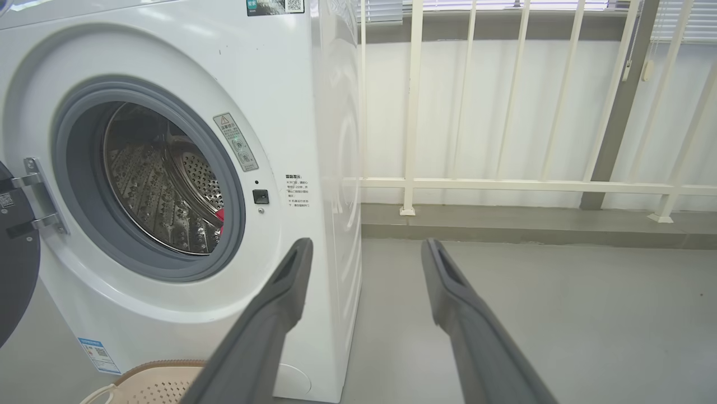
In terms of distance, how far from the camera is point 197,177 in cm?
73.6

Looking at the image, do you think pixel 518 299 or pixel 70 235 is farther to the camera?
pixel 518 299

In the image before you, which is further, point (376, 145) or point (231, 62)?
point (376, 145)

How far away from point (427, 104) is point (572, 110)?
0.60 m

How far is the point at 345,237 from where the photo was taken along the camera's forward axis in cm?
53.4

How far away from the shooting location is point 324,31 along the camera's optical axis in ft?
1.12

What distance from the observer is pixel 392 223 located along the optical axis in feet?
3.82

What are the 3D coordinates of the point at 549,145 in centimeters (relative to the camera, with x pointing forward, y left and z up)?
(111.8, -79.9, 21.8)

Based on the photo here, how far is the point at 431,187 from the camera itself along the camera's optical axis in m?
1.18

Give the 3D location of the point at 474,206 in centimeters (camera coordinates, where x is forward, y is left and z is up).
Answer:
(131.8, -57.1, -3.9)

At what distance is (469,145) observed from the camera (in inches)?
46.85

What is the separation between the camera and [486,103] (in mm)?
1124

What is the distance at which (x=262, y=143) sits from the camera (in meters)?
0.35

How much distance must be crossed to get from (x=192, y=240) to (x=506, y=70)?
4.052 feet

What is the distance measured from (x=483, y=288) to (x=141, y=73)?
0.99 meters

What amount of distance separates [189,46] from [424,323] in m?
0.77

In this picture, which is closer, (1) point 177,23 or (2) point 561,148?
(1) point 177,23

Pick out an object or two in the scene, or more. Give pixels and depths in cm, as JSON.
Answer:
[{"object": "cream railing", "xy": [504, 183], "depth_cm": 115.9}]
